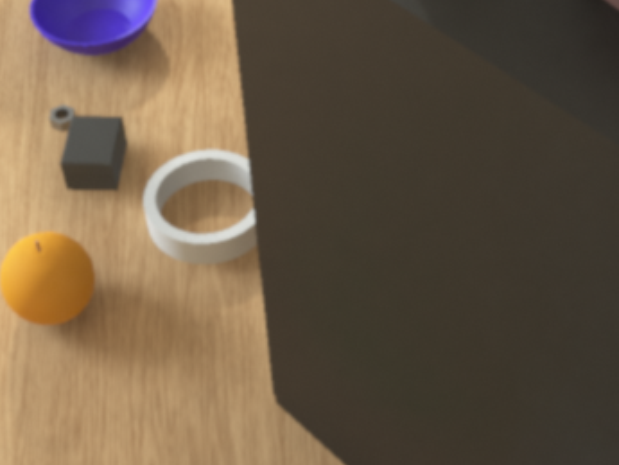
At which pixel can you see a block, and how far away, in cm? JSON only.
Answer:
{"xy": [94, 153], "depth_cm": 101.2}

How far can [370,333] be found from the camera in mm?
724

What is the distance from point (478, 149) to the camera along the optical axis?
0.548 m

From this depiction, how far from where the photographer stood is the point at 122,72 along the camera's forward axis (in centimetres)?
111.6

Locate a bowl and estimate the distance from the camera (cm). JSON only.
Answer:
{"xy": [94, 8], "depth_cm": 116.5}

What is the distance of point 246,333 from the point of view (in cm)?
93.6

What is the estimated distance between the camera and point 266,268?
2.568 ft

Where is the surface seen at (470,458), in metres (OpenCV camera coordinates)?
(0.087, 0.121, 0.715)

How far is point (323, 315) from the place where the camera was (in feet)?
2.485

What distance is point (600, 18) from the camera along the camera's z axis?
1.717 feet

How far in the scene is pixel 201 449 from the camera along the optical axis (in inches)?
34.49
